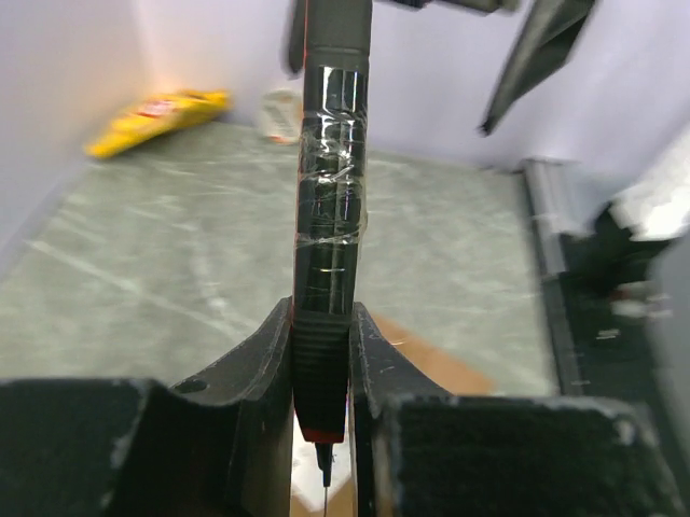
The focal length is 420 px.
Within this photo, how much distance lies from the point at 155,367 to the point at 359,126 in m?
0.460

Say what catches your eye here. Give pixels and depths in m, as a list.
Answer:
- yellow packet (156, 120): 0.644 m

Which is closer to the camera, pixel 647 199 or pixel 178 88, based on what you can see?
pixel 647 199

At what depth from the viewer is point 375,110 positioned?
0.753m

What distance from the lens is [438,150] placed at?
0.784 metres

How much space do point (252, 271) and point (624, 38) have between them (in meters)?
0.645

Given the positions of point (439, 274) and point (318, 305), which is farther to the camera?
point (439, 274)

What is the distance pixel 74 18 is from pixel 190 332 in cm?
46.1

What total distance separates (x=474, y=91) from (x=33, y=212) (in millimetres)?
698

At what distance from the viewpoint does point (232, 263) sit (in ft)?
1.903

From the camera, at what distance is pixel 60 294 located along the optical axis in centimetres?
52.2

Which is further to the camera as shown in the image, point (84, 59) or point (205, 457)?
point (84, 59)

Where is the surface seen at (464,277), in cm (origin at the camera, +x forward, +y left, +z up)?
(61.0, -17.4, -2.3)

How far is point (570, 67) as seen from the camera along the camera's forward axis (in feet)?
2.171

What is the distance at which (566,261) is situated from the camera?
0.640 metres

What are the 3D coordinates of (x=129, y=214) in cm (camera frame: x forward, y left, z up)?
(61.2, 31.2, 6.8)

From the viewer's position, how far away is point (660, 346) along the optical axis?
571 mm

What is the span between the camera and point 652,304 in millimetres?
608
